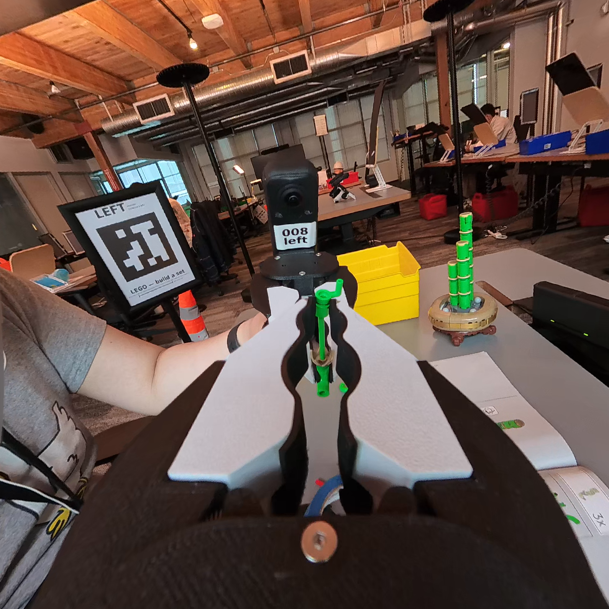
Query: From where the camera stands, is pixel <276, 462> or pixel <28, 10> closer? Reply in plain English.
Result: Pixel <276, 462> sits closer.
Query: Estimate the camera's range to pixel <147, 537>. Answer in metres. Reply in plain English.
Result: Roughly 0.05 meters from the viewpoint.
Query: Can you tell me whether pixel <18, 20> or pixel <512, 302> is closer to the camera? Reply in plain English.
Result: Pixel <512, 302> is closer.
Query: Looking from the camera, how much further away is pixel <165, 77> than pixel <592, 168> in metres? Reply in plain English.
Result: Roughly 0.80 meters.
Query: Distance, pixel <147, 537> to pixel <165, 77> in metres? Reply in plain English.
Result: 3.26 meters
